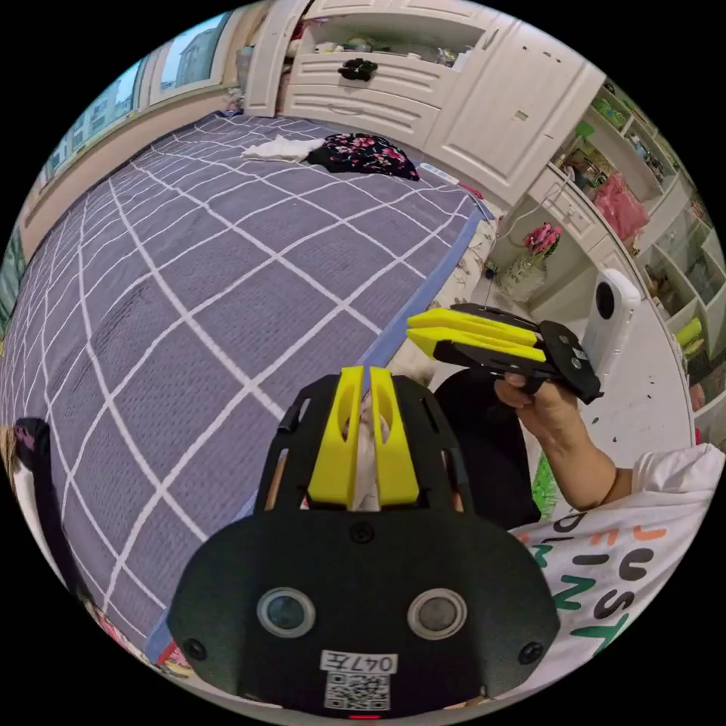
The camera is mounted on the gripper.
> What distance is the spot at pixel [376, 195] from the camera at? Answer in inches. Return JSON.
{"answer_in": 19.3}
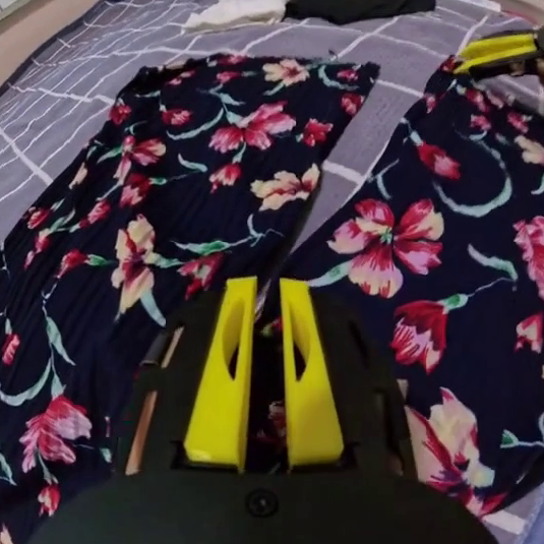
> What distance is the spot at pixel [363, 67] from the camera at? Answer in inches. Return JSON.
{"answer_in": 13.1}
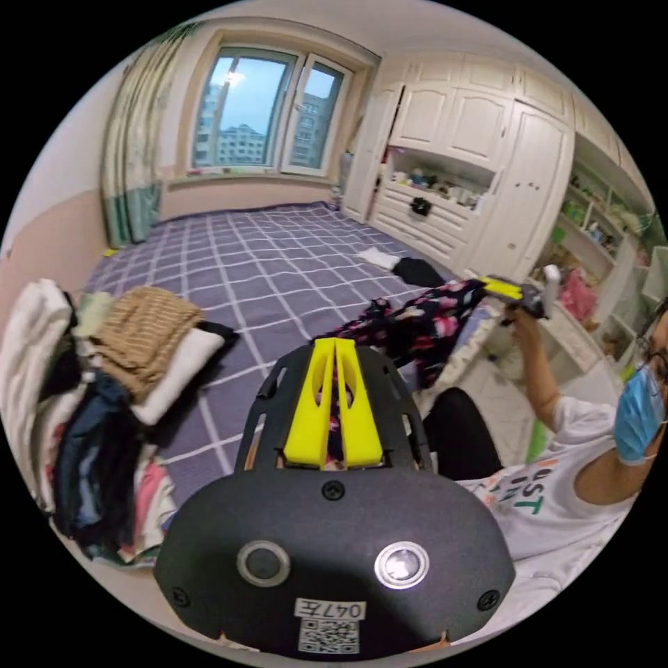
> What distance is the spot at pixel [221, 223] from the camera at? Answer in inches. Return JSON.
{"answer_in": 47.1}
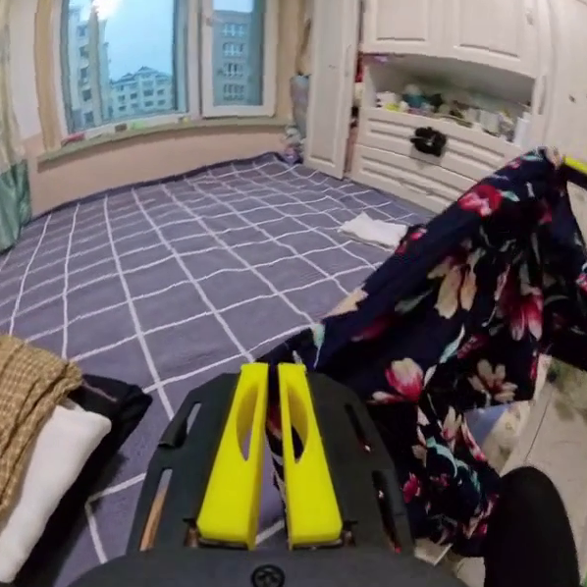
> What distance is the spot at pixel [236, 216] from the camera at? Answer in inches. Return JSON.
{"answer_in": 44.9}
